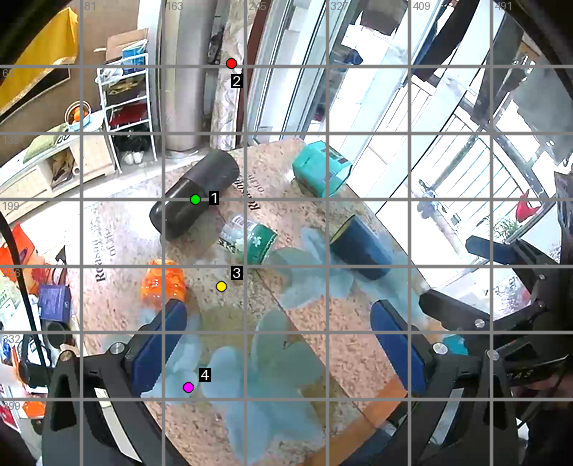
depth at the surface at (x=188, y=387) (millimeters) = 234
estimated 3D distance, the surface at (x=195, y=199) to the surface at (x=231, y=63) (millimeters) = 1230
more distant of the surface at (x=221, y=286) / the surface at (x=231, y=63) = surface at (x=231, y=63)
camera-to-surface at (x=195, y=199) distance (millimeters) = 328
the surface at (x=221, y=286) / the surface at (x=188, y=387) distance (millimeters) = 166
